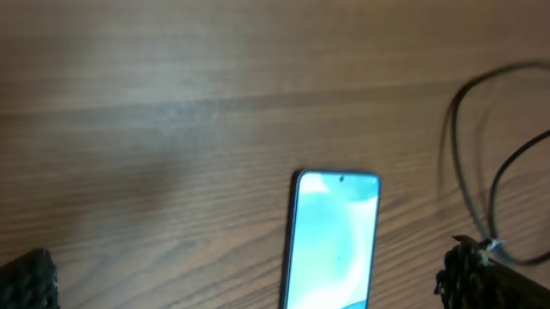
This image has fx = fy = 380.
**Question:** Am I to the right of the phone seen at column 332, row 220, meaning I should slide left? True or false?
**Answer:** False.

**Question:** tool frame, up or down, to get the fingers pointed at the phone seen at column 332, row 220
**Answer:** down

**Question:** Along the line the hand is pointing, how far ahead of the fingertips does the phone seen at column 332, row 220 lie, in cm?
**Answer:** 15.4

